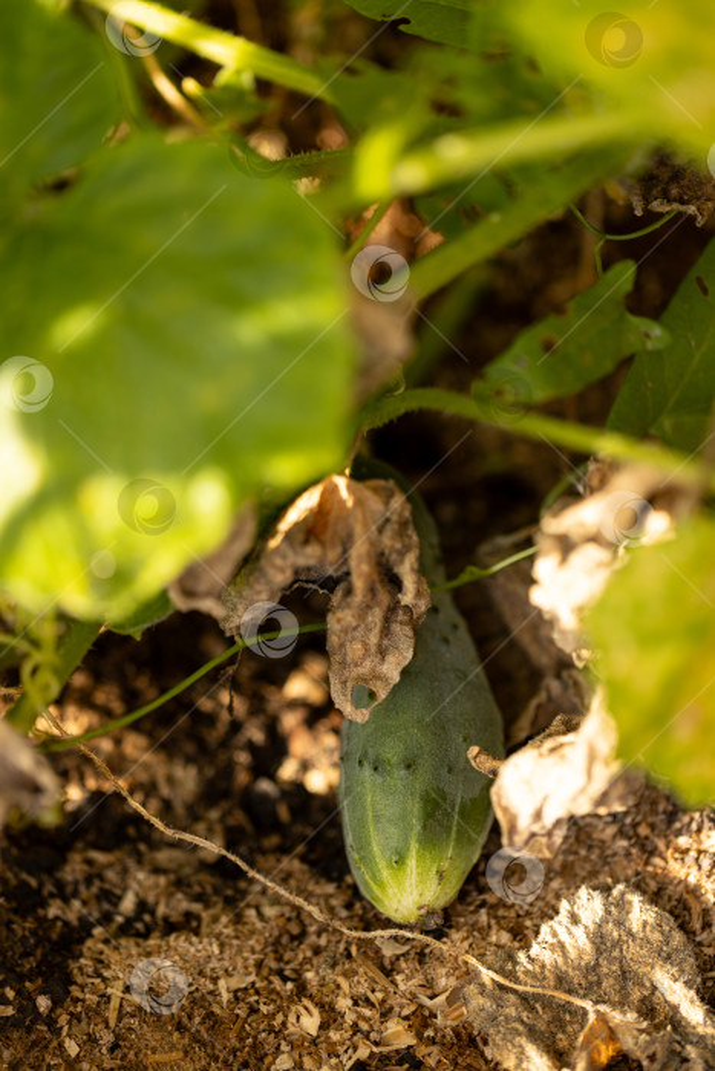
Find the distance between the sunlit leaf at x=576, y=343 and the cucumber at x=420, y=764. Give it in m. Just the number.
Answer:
0.118
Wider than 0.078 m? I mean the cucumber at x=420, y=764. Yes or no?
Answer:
no
